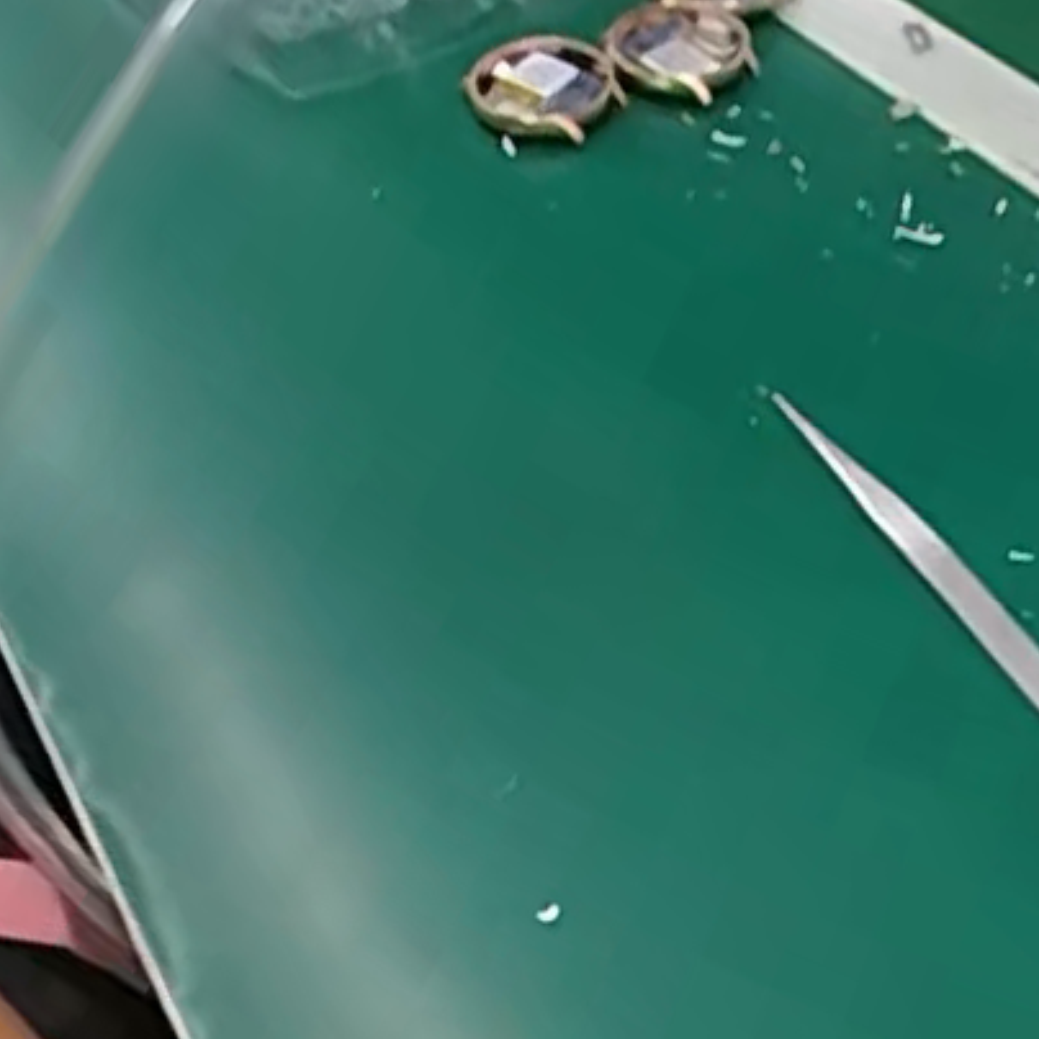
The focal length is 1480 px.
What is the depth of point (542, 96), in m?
0.464
